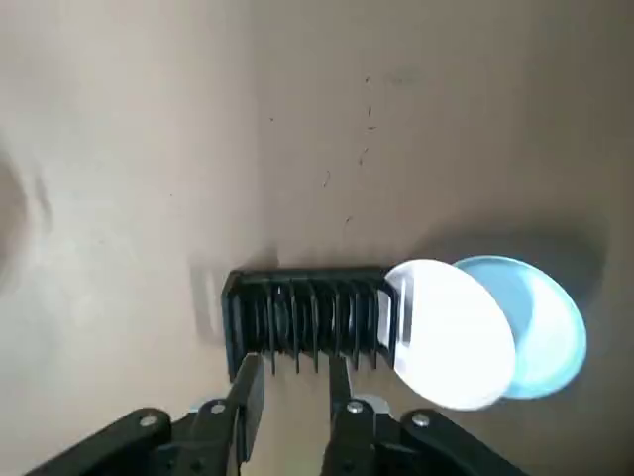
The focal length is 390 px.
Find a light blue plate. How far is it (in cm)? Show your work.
Location: (542, 314)
Edge pixels: (504, 257), (556, 391)
Size in the image = √((556 − 504)² + (391 − 257)²) = 144 px
Physical size ≈ 16.8 cm
Depth = focal length × physical size ÷ size in the image = 390 × 16.8 ÷ 144 = 45.5 cm
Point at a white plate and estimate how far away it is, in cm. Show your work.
Location: (454, 341)
Edge pixels: (444, 263), (460, 409)
Size in the image = √((460 − 444)² + (409 − 263)²) = 147 px
Physical size ≈ 18.0 cm
Depth = focal length × physical size ÷ size in the image = 390 × 18.0 ÷ 147 = 47.8 cm
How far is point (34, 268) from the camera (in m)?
0.49
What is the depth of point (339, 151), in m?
0.47
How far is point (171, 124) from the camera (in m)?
0.46
